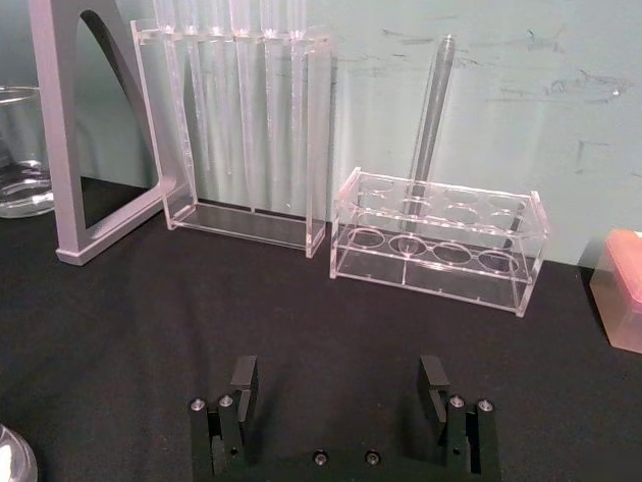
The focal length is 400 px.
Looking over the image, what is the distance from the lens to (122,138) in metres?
0.469

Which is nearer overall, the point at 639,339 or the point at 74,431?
the point at 74,431

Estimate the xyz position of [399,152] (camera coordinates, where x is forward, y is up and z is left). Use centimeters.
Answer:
(37.2, 8.2, -7.3)

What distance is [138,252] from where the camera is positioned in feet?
1.209

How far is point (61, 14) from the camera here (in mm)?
293

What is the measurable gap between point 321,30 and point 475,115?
0.149m

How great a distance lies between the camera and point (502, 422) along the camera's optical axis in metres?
0.231

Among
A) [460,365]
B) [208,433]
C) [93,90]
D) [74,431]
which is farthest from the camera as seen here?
[93,90]

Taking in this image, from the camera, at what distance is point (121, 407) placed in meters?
0.231

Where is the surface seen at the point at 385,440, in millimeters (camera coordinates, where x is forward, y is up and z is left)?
(219, -110, -36)

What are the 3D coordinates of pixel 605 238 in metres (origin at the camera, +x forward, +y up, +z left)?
(0.349, 0.002, -0.250)

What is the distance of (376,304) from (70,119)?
284mm

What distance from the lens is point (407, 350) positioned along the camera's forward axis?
276 mm

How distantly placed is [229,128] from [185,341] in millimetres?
228

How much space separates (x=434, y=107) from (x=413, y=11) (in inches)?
3.01

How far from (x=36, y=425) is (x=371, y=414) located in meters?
0.187

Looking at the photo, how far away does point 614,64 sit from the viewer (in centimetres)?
28.8

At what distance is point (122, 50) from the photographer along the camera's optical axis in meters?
0.353

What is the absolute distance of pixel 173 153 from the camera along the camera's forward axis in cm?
38.9

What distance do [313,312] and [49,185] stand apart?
13.01 inches

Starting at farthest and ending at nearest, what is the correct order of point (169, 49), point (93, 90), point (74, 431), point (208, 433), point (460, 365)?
1. point (93, 90)
2. point (169, 49)
3. point (460, 365)
4. point (74, 431)
5. point (208, 433)

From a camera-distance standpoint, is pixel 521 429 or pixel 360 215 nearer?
pixel 521 429

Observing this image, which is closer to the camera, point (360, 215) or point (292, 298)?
point (292, 298)
